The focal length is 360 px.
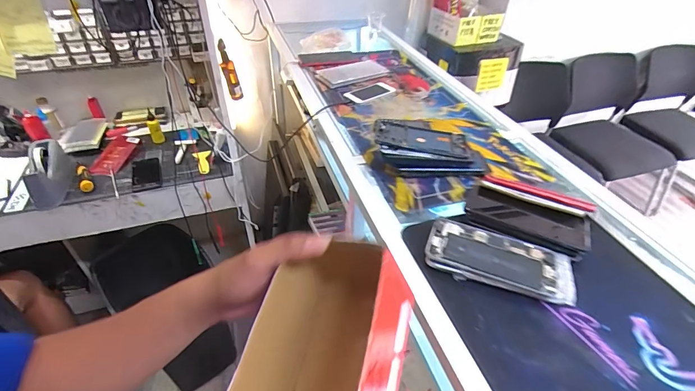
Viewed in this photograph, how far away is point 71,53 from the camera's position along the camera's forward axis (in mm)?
1050

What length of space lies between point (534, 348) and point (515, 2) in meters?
2.391

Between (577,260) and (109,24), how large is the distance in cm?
115.9

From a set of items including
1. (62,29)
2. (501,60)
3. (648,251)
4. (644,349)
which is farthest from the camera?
(501,60)

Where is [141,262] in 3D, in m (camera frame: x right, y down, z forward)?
(-0.791, 0.258, 1.388)

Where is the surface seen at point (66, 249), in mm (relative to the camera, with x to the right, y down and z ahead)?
(-1087, 210, 1397)

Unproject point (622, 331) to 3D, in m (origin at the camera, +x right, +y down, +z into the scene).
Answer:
(0.310, 0.153, 0.407)

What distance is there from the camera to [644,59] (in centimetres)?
206.1

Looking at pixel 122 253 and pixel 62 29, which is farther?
pixel 122 253

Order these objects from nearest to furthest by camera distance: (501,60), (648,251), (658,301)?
(658,301), (648,251), (501,60)

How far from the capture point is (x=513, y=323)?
40.9 cm

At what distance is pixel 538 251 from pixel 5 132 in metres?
1.494

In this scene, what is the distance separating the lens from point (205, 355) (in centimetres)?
113.4

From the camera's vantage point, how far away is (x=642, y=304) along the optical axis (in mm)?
434

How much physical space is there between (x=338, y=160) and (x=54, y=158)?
88.8cm

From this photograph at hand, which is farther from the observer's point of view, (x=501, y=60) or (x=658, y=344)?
(x=501, y=60)

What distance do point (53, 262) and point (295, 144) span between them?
1061 millimetres

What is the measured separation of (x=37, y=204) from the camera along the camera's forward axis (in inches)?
36.79

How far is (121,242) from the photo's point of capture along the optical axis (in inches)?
52.94

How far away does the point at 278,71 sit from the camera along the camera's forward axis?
123.8cm

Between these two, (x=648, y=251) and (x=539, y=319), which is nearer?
(x=539, y=319)

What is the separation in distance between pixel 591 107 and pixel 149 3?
2363mm

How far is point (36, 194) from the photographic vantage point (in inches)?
36.50
